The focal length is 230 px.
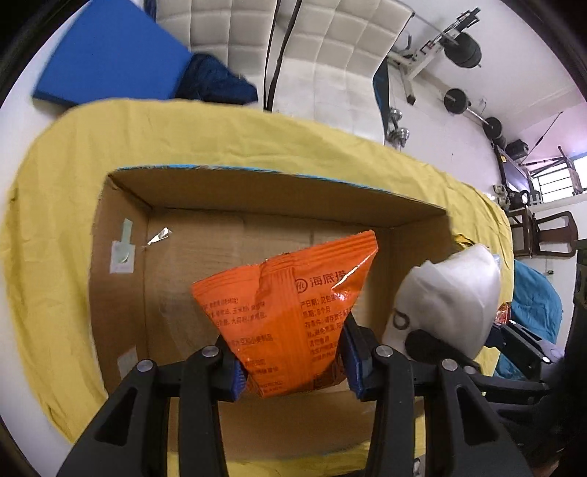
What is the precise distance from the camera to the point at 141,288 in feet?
0.65

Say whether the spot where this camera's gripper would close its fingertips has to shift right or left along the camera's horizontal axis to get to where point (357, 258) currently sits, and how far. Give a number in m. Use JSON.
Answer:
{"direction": "right", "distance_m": 0.027}

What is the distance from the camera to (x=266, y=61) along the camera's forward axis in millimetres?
550

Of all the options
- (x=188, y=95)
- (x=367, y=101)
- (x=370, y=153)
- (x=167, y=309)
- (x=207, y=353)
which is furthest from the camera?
(x=367, y=101)

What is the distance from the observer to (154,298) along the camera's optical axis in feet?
0.69

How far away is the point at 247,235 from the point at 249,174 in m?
0.10

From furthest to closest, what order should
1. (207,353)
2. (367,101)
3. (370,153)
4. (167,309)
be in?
(367,101), (370,153), (167,309), (207,353)

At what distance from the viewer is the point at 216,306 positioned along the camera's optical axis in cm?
8.5

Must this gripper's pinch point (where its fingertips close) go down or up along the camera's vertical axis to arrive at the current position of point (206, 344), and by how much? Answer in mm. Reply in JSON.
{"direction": "down", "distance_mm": 75}

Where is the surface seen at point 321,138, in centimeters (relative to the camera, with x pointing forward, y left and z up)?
(26.7, -3.7, 14.0)

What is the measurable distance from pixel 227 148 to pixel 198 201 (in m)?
0.09

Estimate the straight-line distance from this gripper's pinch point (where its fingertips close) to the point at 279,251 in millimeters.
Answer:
120

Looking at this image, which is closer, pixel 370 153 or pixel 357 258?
pixel 357 258

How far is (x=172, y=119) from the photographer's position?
0.23 metres

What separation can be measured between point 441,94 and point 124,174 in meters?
2.43

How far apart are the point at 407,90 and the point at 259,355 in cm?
193.4

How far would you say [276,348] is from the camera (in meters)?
0.09

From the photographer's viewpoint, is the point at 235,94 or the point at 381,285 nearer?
the point at 381,285

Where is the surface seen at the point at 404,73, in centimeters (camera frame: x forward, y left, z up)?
(124.2, -90.7, 141.1)

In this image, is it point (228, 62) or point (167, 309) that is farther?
point (228, 62)

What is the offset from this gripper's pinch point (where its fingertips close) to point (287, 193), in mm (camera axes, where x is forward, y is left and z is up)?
(50, 4, 78)

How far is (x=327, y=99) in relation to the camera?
63.7cm

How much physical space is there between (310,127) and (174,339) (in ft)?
1.02

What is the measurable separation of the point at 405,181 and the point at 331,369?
29.2cm

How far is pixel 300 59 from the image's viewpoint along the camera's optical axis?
0.63 m

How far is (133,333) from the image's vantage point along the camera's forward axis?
172 mm

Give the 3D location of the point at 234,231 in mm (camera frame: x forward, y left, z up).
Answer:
(235, 63, 16)
